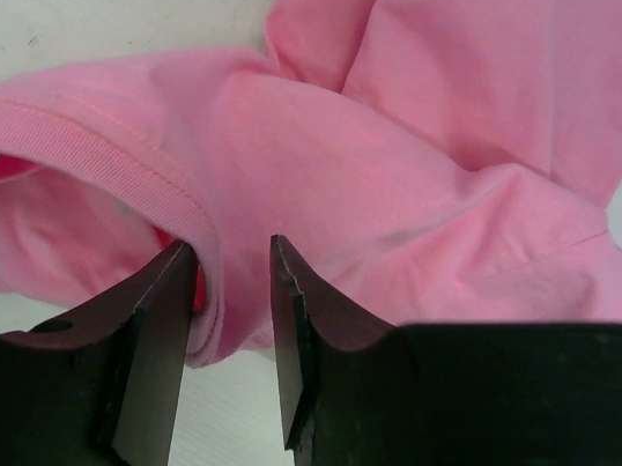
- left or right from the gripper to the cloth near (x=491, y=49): right
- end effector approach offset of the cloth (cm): 10
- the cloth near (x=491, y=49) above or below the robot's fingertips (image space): above
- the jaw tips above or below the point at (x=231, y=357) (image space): above
